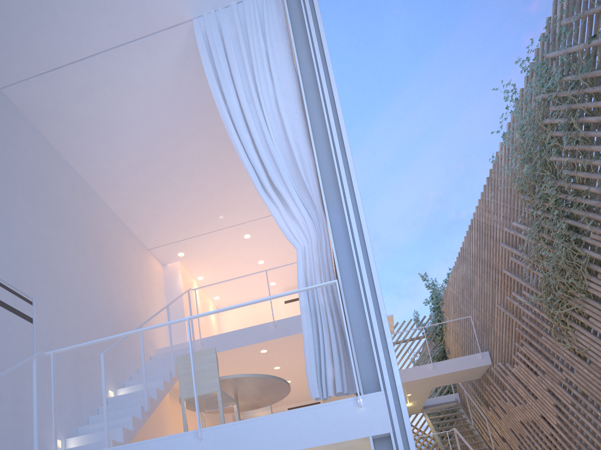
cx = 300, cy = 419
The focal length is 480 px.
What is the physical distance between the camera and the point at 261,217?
431 cm

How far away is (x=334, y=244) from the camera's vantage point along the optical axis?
2.07 metres

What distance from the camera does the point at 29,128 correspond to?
10.0 feet

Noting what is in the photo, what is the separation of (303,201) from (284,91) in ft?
2.12

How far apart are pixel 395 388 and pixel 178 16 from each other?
244 centimetres

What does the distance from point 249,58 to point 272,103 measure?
0.35 m

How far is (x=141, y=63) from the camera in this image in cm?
284

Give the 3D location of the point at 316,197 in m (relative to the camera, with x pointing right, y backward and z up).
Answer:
(0.07, -2.23, 1.03)

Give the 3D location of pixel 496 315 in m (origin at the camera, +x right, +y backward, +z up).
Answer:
(2.15, -5.29, 1.13)

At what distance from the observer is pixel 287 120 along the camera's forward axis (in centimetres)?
234

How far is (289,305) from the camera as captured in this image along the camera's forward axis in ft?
18.2

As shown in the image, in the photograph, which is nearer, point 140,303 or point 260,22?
point 260,22

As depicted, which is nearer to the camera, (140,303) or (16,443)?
(16,443)

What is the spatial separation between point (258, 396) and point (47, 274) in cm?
152

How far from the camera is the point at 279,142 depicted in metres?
2.39

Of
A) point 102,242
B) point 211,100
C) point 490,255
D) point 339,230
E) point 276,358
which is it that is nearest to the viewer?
point 339,230

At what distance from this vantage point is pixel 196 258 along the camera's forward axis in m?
4.75

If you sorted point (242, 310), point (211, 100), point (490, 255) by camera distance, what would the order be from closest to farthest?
point (211, 100)
point (490, 255)
point (242, 310)

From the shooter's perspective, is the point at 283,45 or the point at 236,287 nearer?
the point at 283,45

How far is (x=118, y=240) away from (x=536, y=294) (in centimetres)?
362

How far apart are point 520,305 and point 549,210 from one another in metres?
0.92

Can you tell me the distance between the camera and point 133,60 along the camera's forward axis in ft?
9.23

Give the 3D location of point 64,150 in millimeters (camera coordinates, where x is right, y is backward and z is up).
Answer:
(-1631, -3334, 1853)
